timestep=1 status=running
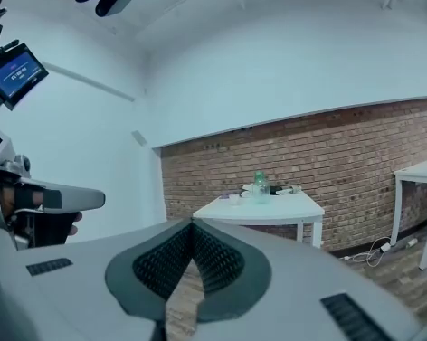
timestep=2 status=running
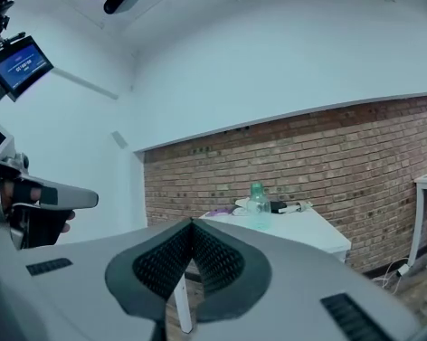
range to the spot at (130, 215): 53.6 in.
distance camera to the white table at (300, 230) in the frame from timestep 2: 24.1 in.
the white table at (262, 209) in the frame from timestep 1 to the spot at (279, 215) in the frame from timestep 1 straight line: 6.1 in.
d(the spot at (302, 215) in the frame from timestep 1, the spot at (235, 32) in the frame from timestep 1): 79.6 in.
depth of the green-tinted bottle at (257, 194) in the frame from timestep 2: 29.2 in.
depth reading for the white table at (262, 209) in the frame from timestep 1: 36.2 in.
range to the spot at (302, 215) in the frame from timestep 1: 28.3 in.
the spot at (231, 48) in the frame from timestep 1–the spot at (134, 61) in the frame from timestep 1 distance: 59.1 in.
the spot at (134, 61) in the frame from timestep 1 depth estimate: 58.0 in.
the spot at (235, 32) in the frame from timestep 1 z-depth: 47.3 in.
